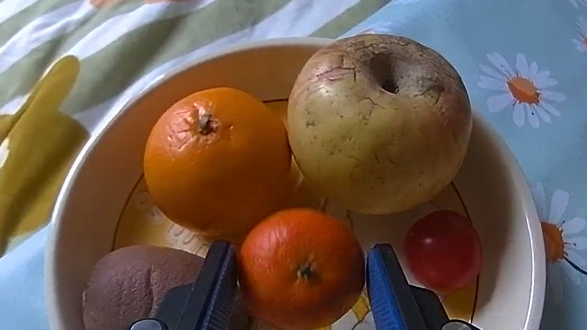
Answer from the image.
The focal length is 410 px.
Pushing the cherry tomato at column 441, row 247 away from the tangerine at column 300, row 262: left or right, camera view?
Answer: right
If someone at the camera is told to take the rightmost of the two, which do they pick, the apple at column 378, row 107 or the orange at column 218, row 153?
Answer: the apple
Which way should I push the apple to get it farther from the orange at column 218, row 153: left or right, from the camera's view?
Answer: right
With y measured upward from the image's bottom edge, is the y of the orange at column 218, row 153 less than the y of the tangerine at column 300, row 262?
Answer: no
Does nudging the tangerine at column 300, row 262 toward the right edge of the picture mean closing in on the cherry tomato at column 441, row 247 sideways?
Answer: yes
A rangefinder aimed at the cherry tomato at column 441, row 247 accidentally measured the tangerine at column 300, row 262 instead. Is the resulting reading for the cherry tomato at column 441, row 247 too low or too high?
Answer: too low
